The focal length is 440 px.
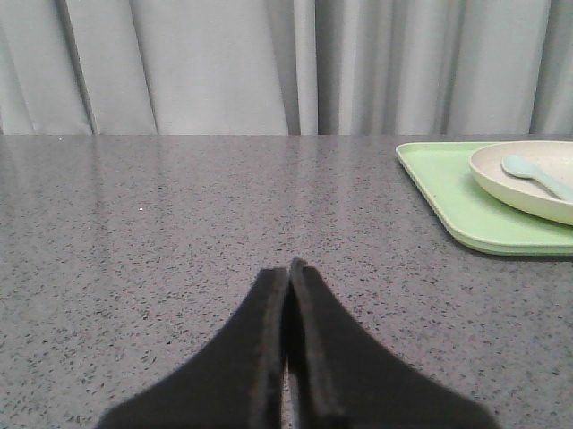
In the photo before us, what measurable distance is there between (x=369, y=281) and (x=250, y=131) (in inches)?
16.22

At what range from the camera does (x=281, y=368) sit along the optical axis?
8.7cm

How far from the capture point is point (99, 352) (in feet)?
0.753

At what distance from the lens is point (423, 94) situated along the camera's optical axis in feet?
2.075

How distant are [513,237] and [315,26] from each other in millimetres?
405

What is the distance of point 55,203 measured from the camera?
1.370 feet

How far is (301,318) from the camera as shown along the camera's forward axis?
0.092 metres

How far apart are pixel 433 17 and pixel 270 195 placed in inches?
14.07

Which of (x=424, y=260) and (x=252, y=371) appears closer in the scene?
(x=252, y=371)

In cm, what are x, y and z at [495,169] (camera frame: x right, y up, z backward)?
(21.8, 2.7, -46.2)

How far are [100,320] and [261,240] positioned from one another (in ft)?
0.423

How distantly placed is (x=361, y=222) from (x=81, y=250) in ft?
0.723

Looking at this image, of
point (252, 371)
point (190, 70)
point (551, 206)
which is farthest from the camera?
point (190, 70)

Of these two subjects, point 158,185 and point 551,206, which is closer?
point 551,206

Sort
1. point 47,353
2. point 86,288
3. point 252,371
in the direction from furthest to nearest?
point 86,288 > point 47,353 > point 252,371

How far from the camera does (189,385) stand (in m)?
0.065

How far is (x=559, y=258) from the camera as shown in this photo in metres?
0.311

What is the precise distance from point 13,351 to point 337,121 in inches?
20.44

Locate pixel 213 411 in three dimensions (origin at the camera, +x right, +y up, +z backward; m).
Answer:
(-0.010, -0.028, -0.058)

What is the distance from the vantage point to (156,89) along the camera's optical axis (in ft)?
2.088

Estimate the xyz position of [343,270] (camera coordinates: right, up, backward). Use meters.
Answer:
(0.038, -0.052, -0.300)

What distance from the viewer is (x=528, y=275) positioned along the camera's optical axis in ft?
0.955
